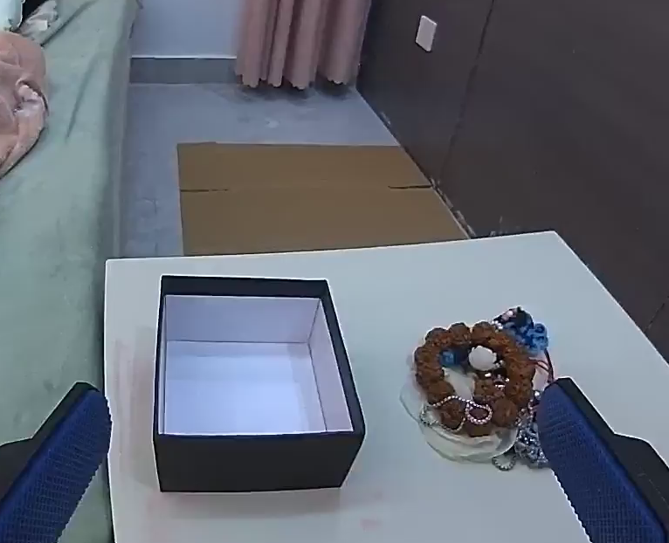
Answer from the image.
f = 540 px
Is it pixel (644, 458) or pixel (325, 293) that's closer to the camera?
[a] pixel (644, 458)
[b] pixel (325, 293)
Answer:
a
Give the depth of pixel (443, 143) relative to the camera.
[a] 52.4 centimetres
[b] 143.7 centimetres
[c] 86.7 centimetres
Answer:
b
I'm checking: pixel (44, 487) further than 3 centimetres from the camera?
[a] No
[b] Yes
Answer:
b
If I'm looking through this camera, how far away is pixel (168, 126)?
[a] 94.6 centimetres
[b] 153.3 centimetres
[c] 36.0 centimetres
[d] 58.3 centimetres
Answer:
b
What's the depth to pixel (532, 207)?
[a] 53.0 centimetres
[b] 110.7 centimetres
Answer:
b
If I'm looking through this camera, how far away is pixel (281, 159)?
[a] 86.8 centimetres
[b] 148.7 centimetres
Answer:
b
